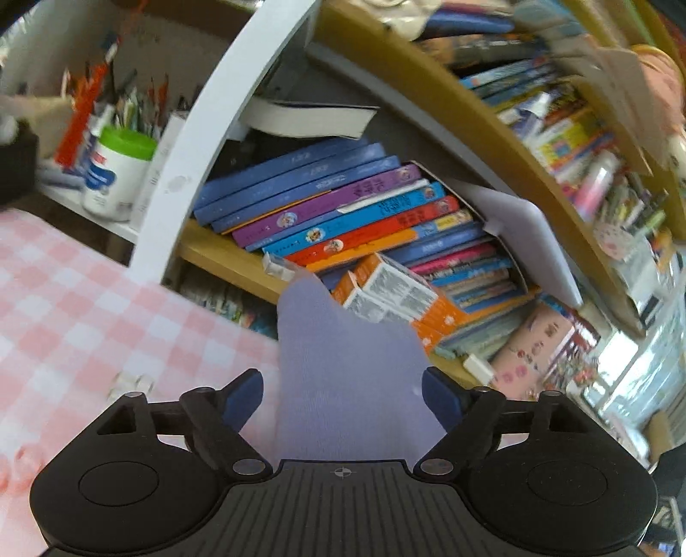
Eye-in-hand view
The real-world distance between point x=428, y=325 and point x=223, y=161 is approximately 31.9 cm.
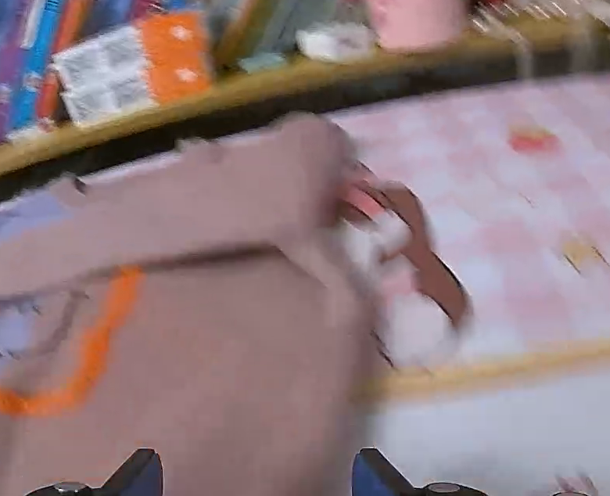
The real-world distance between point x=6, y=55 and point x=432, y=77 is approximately 44.1 cm.
